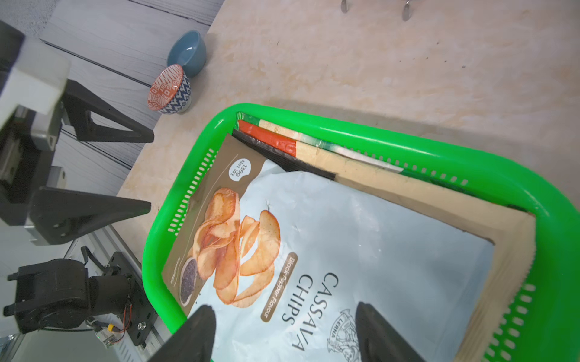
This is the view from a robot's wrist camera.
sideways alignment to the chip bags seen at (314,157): 3 cm to the right
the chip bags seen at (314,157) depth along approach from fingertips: 14 cm
